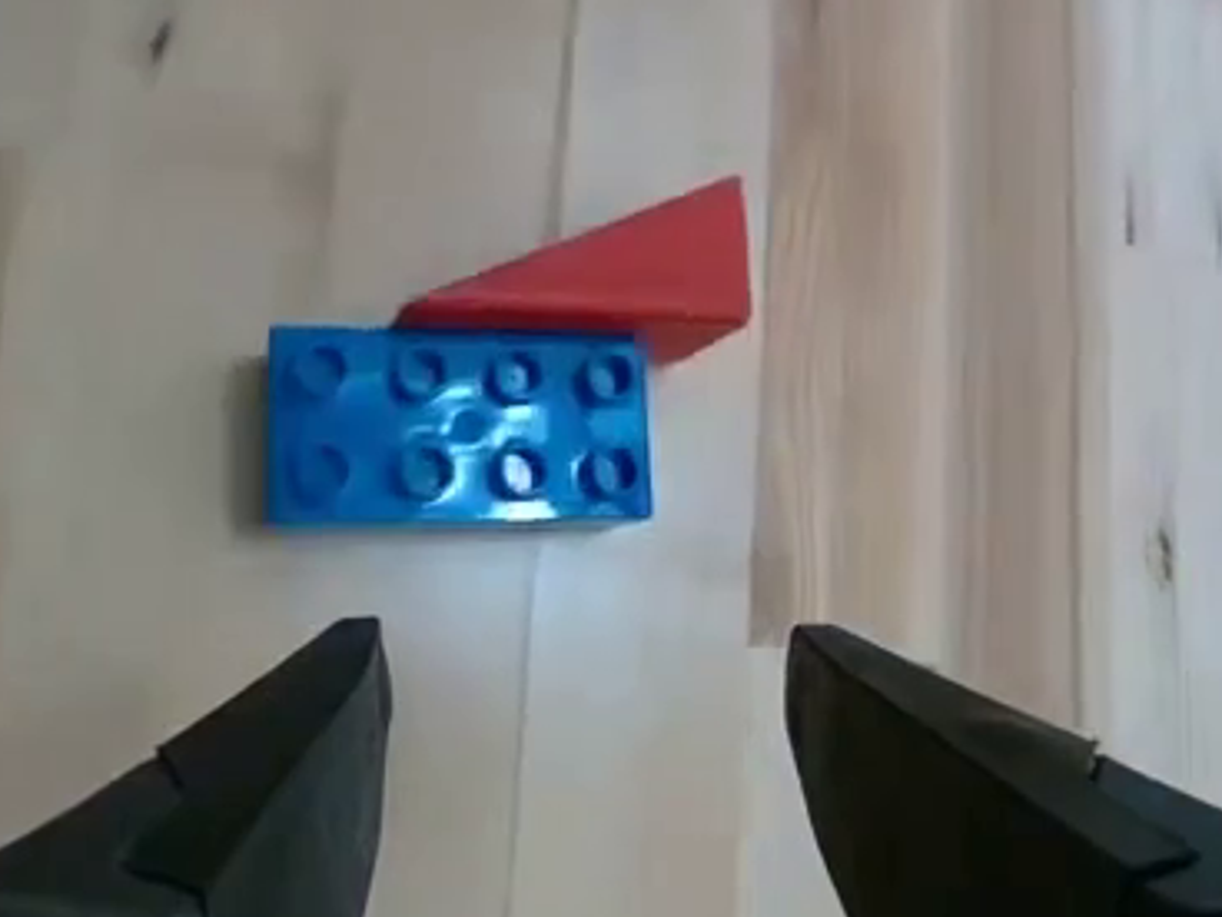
Taking error as where the robot ended minus where it should be, in image x increasing rightward: if it should be at the red block at x=649, y=277 but ended at the blue block at x=433, y=426, is the error negative or positive?
negative

An arrow in the image starts at the red block at x=649, y=277 and ends at the blue block at x=433, y=426. Ignoring vertical movement, which way does it point, right or left?
left

